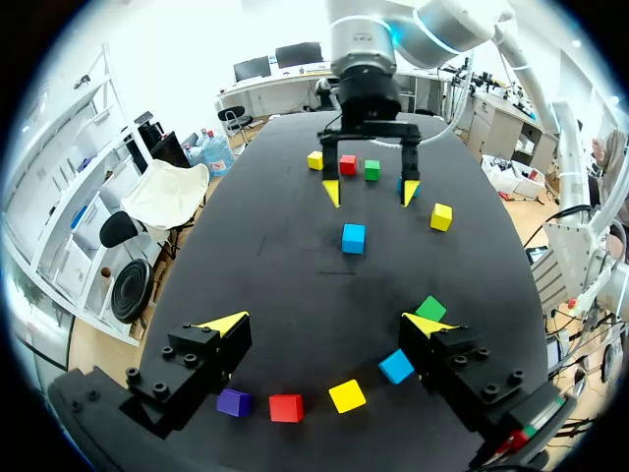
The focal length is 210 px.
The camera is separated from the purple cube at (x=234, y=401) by 16 centimetres.
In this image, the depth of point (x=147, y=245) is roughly 120 centimetres.
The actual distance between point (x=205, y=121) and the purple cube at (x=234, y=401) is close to 288 centimetres.
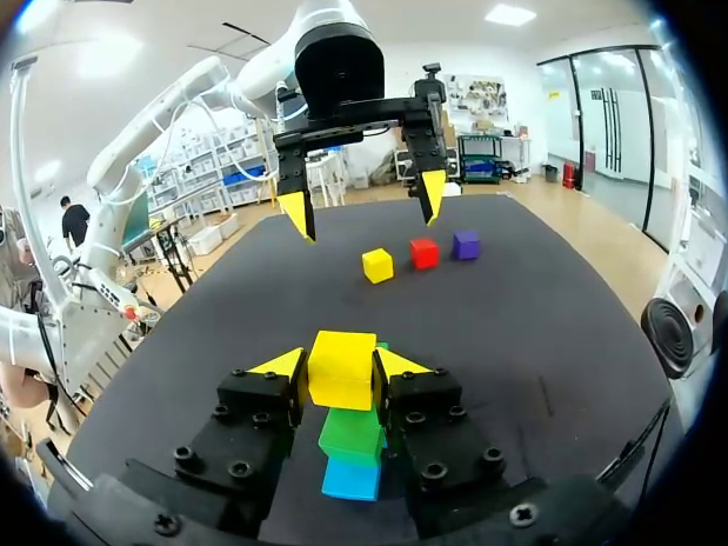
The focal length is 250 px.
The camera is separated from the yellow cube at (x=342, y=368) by 10 centimetres.
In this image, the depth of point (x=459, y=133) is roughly 354 centimetres.
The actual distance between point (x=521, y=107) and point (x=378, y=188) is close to 327 centimetres.
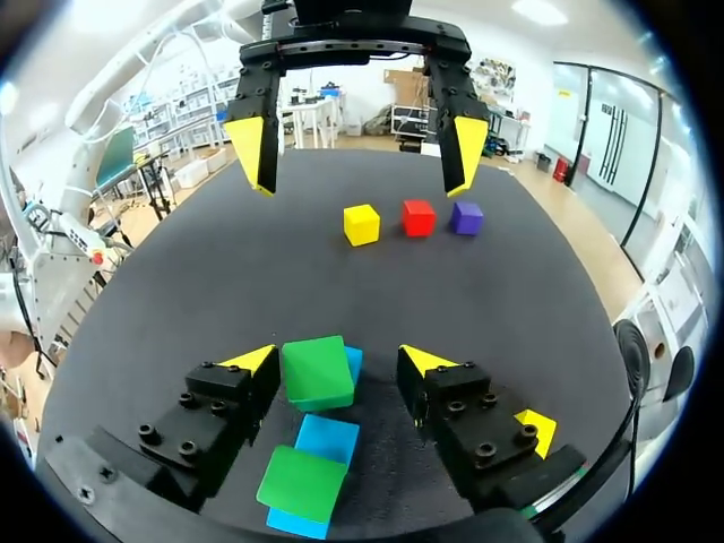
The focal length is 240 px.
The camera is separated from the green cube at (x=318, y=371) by 10 centimetres.
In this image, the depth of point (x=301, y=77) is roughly 312 centimetres.
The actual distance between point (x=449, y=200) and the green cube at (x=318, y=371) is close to 32 centimetres.
